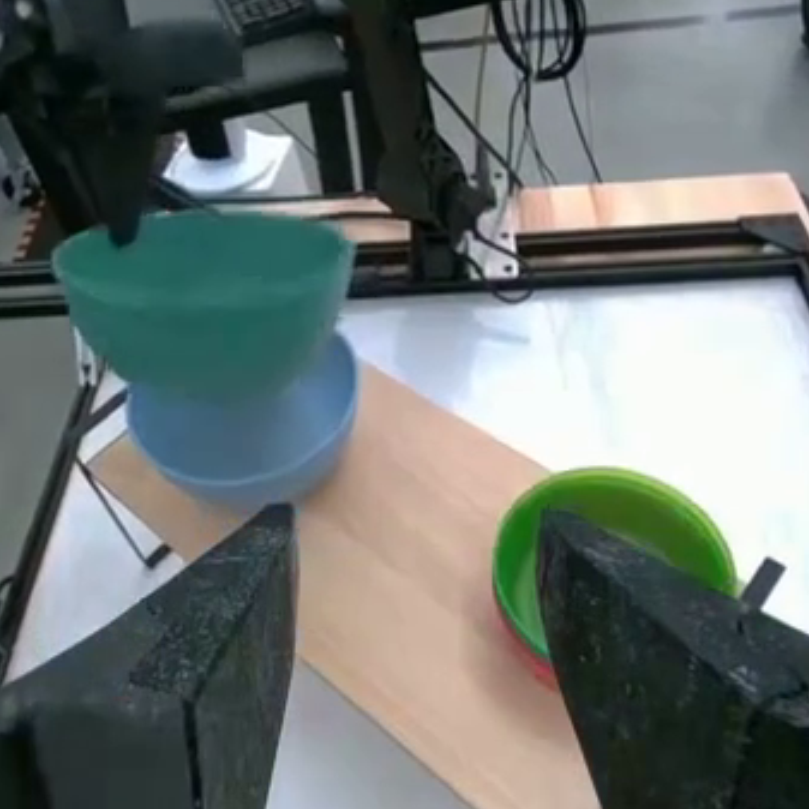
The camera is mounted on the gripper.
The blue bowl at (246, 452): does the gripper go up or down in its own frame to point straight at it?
down
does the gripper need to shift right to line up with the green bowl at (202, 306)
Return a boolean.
false
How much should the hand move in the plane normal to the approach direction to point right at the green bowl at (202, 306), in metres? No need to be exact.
left 0.07 m; down 0.02 m
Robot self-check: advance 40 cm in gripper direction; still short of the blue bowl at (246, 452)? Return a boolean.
false
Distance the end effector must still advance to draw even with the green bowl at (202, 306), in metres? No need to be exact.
approx. 0.23 m
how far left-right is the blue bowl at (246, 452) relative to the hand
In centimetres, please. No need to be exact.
left 7 cm
